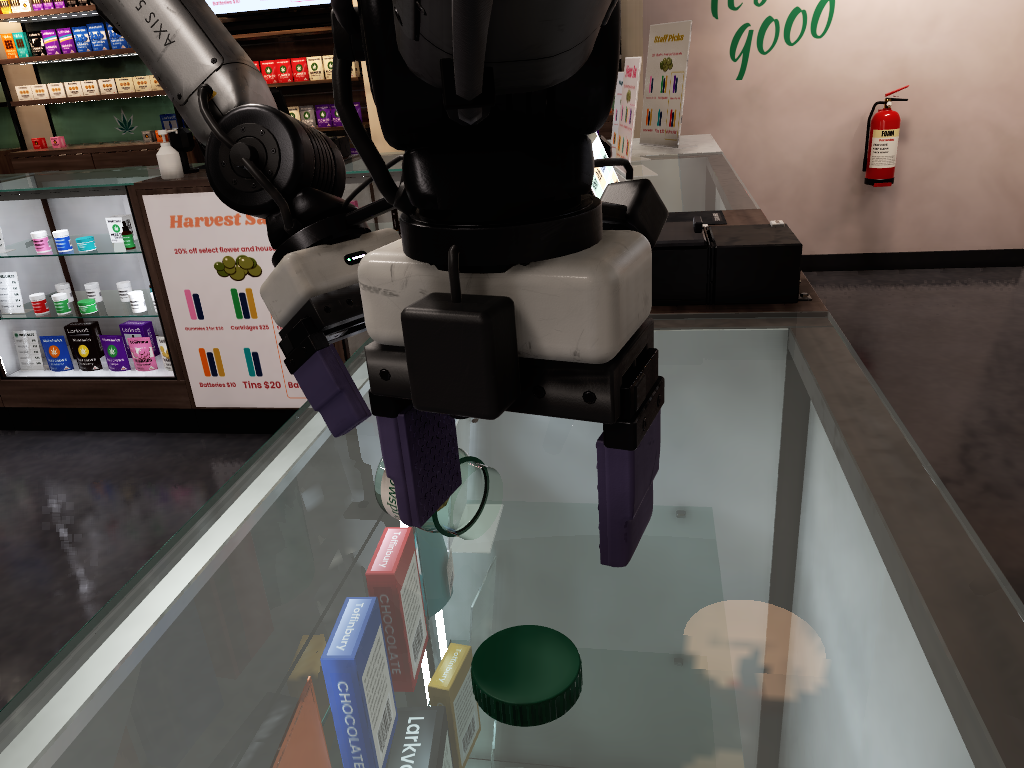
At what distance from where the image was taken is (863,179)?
172.18 inches

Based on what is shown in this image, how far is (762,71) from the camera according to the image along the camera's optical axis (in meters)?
4.243

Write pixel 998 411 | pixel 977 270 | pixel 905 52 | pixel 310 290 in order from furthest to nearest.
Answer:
pixel 977 270 > pixel 905 52 > pixel 998 411 > pixel 310 290

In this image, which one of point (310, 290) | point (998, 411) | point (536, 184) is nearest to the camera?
point (536, 184)

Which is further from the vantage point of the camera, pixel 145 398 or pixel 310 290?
pixel 145 398

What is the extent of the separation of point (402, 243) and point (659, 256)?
73.1 centimetres

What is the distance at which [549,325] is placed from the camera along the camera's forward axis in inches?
9.59

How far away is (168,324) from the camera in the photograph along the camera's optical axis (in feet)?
9.566

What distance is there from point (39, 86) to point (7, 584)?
3.721 metres

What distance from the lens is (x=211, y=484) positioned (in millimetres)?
2703

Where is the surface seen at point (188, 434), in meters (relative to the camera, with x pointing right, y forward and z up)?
(-1.315, 3.105, -0.205)

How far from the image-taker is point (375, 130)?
446.4 centimetres

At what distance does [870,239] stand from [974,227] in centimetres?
55.4

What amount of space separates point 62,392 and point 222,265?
3.224 feet

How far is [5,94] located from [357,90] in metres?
2.179

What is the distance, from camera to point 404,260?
26.0 centimetres

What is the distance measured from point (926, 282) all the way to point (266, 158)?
4.530m

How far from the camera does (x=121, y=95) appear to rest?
4581 mm

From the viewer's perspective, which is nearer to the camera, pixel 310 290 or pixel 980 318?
pixel 310 290

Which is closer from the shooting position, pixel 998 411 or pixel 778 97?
pixel 998 411

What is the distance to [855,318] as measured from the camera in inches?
149.87

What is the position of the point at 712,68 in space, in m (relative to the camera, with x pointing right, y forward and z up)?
(1.123, 4.279, 1.767)

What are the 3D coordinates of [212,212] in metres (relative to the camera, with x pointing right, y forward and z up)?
(-1.058, 2.699, 0.606)
